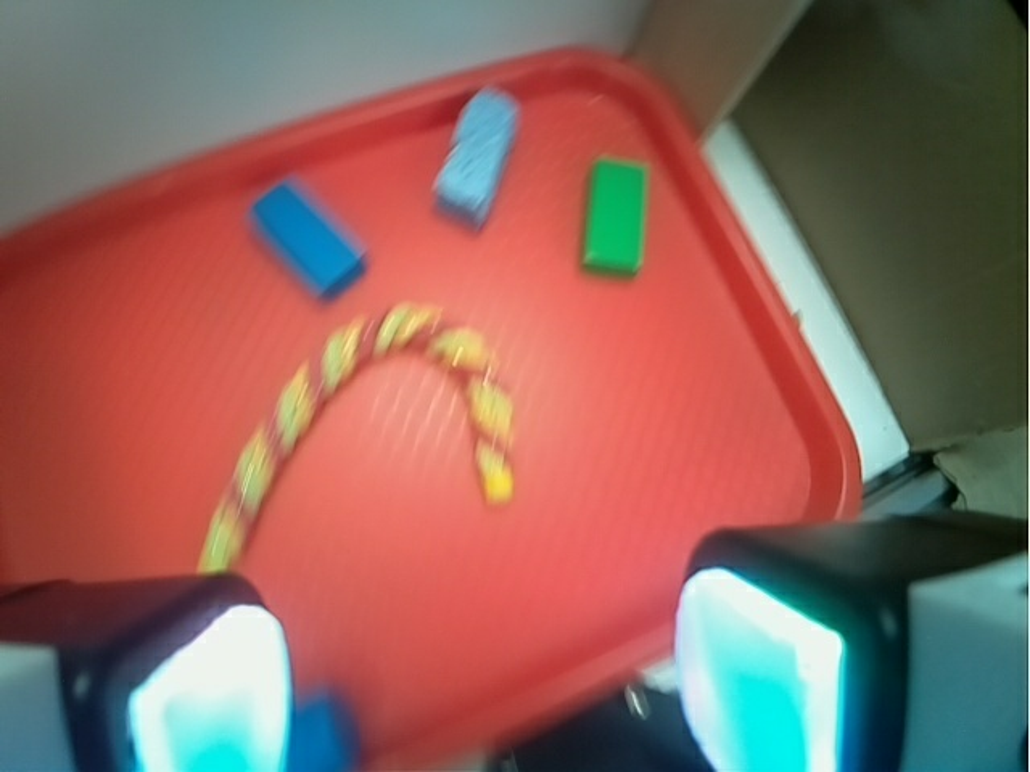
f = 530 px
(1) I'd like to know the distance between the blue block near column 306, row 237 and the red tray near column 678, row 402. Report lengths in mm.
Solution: approx. 203 millimetres
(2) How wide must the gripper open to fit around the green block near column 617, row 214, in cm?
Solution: approx. 3.1 centimetres
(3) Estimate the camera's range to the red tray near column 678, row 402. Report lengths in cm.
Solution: approx. 26.7 centimetres
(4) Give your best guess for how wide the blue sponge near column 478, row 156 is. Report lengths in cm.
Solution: approx. 2.8 centimetres
